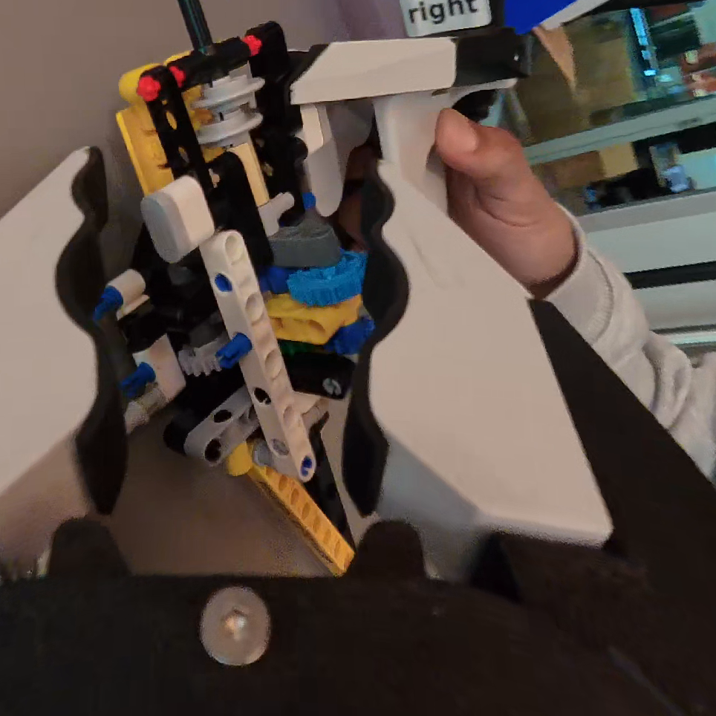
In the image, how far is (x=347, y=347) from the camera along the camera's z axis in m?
0.158

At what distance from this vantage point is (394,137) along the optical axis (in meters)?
0.183

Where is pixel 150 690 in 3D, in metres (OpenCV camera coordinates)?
(-0.017, 0.025, 0.051)

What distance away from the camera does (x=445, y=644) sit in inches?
2.29

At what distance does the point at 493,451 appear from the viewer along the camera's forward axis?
0.077m

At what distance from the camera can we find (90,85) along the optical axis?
153mm

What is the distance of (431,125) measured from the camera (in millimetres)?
212

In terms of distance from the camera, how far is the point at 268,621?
0.189ft

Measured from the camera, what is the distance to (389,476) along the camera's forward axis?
0.257ft

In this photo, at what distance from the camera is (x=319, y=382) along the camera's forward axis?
16.1cm
